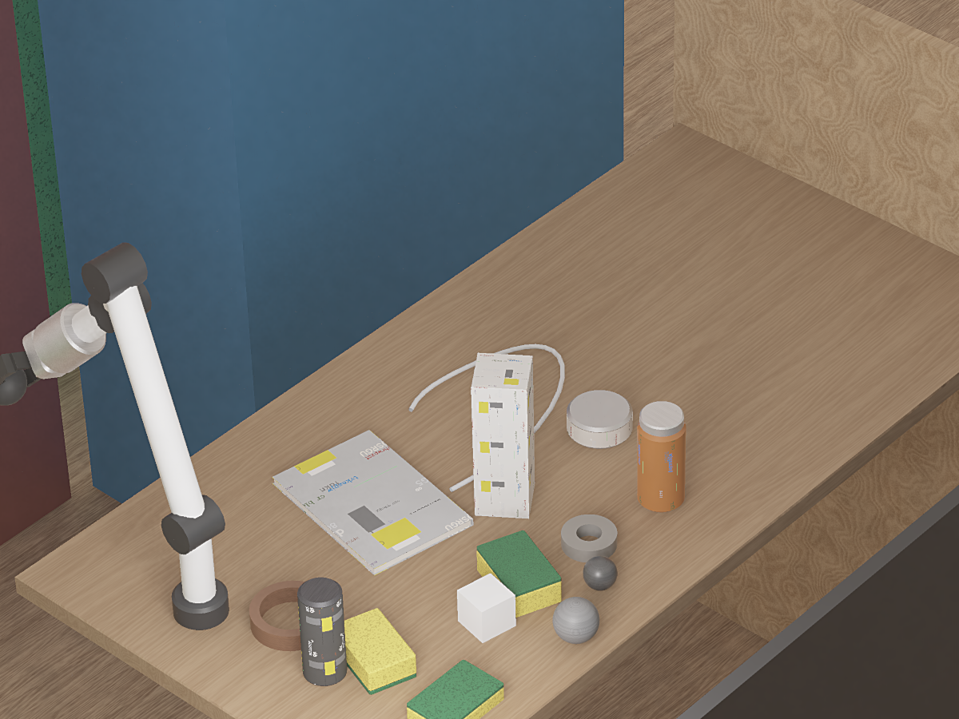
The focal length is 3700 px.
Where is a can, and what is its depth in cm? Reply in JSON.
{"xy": [599, 419], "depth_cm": 473.5}
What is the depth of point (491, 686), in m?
4.363
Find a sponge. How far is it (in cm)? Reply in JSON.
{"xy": [521, 571], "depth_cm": 450.2}
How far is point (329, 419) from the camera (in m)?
4.802
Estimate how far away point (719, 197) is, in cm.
516.8
